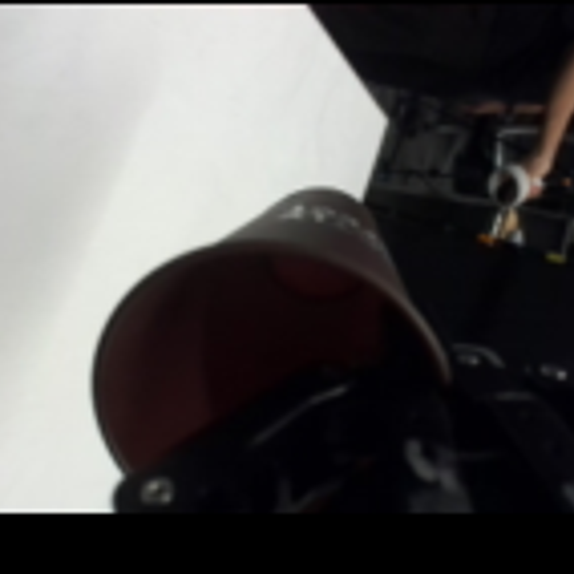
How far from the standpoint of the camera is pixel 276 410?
0.338 feet

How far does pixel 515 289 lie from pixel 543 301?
89 mm

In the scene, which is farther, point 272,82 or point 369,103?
point 369,103

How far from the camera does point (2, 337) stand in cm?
35.7

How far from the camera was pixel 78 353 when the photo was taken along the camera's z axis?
16.09 inches

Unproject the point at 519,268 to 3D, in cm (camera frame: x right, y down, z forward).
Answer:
(73.2, -5.7, 148.6)

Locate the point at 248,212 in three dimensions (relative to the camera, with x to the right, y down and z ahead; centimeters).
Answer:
(-4.1, -8.2, 53.7)

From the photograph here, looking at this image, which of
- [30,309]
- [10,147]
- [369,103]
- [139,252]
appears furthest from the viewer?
[369,103]

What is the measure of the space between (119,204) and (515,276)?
1.362 meters

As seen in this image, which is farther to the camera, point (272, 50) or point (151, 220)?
point (272, 50)

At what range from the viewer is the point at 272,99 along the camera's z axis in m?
0.521

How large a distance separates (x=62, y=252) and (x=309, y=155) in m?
0.332

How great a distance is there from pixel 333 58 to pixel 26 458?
1.735 ft

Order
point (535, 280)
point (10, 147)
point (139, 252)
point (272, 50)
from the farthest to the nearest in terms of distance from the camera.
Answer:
point (535, 280) > point (272, 50) > point (139, 252) > point (10, 147)

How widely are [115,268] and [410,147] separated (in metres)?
2.192

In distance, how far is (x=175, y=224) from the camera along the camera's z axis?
457 millimetres

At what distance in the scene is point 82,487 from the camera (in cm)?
44.7

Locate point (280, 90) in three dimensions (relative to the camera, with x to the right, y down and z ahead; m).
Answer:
(-0.006, -0.216, 0.529)

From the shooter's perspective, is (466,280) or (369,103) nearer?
(369,103)

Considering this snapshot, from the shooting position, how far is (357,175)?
725 millimetres

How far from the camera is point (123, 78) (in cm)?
37.7

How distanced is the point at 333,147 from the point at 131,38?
1.081 ft

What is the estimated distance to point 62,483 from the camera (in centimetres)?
42.8
